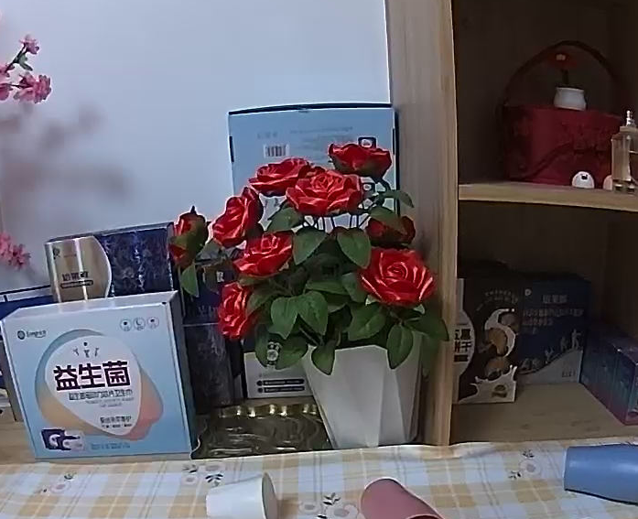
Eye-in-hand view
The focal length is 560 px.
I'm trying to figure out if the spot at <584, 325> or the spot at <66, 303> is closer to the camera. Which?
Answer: The spot at <66, 303>.
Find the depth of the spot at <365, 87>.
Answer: 100.5 cm.
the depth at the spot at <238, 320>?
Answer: 68.1 cm.
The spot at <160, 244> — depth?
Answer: 87.0 cm.
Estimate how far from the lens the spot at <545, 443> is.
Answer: 72.4 cm.
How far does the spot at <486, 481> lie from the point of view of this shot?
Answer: 65.5 cm.
